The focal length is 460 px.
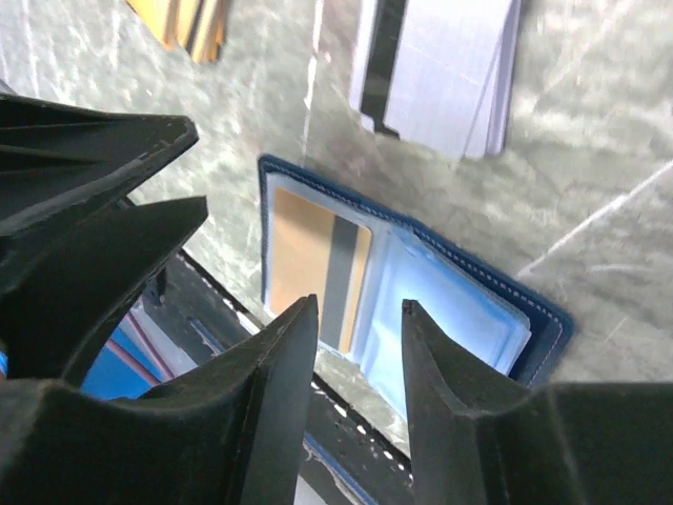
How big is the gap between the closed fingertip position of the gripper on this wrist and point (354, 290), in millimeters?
71

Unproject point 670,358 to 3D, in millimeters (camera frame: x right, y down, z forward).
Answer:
(108, 34, 138)

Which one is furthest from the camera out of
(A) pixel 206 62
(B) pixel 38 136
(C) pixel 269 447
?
(A) pixel 206 62

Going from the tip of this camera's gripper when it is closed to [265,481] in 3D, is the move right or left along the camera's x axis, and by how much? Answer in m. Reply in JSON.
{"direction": "left", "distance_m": 0.020}

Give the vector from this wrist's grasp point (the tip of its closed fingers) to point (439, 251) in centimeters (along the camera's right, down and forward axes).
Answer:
(3.5, -1.8, 3.4)

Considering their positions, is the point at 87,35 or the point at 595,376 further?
the point at 87,35

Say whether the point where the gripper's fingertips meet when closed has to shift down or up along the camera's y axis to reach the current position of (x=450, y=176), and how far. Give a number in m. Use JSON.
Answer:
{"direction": "up", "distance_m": 0.047}

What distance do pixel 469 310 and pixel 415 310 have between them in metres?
0.054

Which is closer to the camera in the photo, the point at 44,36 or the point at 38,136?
the point at 38,136

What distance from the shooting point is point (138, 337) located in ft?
1.798

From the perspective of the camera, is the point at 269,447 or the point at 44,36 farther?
the point at 44,36

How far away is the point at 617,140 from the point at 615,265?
0.040 meters

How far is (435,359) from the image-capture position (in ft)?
0.295

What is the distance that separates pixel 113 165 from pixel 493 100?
0.127 meters

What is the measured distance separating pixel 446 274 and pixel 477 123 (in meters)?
0.059

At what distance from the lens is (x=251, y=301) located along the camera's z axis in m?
0.327

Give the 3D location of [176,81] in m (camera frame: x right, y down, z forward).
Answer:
(-0.097, -0.104, 0.285)

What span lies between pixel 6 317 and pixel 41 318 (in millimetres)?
12

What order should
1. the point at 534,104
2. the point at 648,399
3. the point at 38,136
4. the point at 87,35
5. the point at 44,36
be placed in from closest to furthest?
the point at 648,399 → the point at 534,104 → the point at 38,136 → the point at 87,35 → the point at 44,36

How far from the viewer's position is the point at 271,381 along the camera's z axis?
8.9 cm

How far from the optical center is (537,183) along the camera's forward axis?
0.148m

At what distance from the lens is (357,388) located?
0.901 ft

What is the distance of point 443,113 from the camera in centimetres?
15.3

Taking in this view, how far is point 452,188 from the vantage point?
17.3 cm

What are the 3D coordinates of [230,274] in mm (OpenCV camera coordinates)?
(-75, 15, 333)

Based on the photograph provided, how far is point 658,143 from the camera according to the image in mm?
119

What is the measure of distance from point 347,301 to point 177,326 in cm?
26.9
